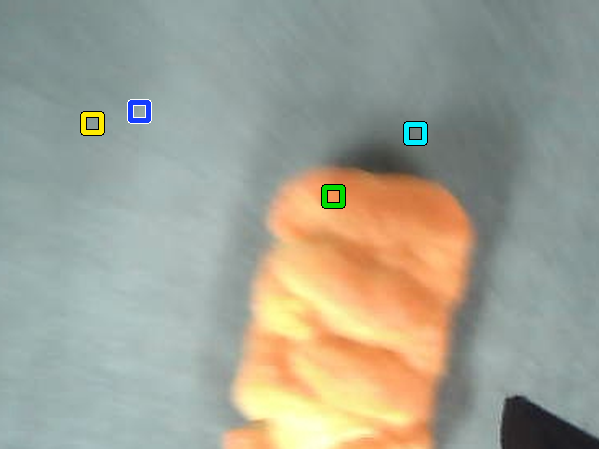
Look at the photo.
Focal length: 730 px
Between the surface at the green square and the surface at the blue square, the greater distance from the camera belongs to the surface at the blue square.
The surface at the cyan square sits 24.2 centimetres from the camera.
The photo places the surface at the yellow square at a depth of 26.7 centimetres.
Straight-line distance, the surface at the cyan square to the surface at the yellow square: 11.6 centimetres.
